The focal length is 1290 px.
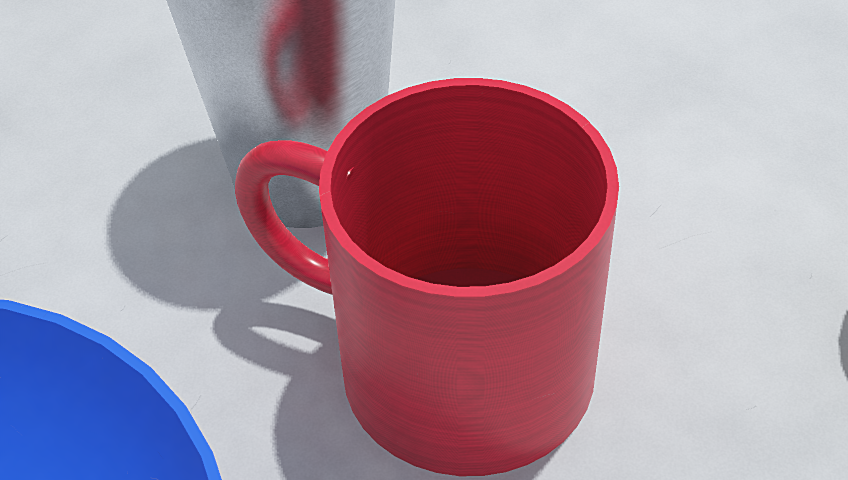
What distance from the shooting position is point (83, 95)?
487 millimetres

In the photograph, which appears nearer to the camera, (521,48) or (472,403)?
(472,403)

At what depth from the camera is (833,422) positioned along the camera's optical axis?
385 mm

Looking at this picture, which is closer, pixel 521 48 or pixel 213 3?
pixel 213 3

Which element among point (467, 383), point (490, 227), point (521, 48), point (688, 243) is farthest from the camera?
point (521, 48)

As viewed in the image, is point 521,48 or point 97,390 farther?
point 521,48

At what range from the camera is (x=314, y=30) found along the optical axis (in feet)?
1.20

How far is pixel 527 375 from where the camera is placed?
13.49 inches

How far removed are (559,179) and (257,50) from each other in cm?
9.4

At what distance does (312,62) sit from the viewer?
1.232 feet

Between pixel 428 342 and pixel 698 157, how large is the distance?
170 millimetres

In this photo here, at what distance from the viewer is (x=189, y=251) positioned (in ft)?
1.43

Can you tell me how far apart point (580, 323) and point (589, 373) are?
36 mm

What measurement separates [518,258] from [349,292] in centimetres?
9.0

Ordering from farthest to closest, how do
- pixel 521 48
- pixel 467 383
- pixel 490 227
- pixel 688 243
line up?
pixel 521 48
pixel 688 243
pixel 490 227
pixel 467 383

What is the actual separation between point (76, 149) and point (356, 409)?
158mm

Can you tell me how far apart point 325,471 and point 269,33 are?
12.7 cm

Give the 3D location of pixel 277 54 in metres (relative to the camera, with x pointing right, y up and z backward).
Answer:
(-0.042, 0.053, -0.370)

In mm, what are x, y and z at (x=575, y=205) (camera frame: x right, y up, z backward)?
(44, 10, -372)

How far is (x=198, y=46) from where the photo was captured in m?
0.38

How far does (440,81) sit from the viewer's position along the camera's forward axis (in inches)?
14.27

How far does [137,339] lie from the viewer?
1.352 ft

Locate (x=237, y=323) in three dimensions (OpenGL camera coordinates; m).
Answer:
(-0.060, -0.027, -0.415)
